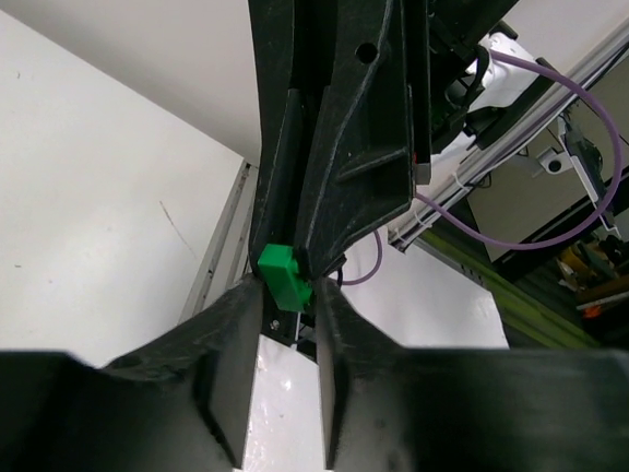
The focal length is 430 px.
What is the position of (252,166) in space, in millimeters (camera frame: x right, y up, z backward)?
(-117, 131, -810)

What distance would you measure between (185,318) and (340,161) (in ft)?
1.336

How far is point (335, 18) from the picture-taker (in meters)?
0.168

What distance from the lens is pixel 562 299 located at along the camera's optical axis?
4298 mm

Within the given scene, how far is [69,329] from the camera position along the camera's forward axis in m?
0.407

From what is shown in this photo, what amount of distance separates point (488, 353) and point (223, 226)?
62.5cm

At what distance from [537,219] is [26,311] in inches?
151.95

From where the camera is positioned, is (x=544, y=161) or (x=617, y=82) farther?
(x=617, y=82)

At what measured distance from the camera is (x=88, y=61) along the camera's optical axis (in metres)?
0.730

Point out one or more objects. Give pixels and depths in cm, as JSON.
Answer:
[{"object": "small green lego", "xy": [282, 275], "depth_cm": 12.4}]

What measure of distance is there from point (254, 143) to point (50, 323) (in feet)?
1.661

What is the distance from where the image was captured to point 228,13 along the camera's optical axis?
0.668 meters

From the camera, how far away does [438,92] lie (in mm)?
286

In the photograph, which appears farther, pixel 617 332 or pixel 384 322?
pixel 617 332

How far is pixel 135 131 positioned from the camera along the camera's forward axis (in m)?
0.649

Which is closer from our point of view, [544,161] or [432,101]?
[432,101]

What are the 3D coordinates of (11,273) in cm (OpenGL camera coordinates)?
(-29.6, -3.7, -40.7)

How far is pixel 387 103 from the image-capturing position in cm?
16.6
